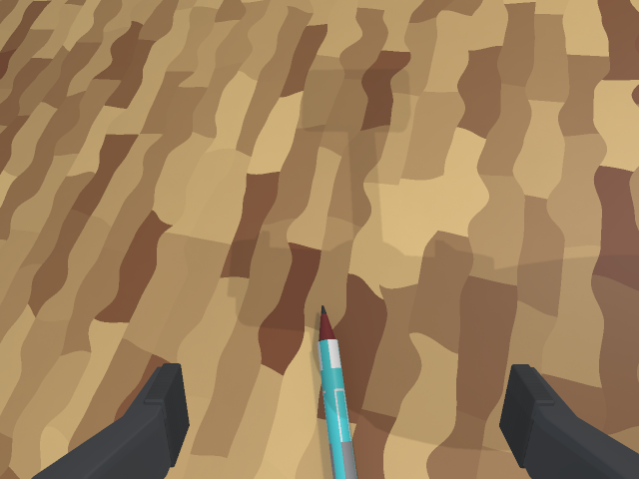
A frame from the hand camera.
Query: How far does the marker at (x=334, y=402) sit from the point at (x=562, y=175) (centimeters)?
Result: 20.1
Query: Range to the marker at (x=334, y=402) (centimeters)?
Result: 23.3
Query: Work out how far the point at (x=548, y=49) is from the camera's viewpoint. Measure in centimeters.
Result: 31.7
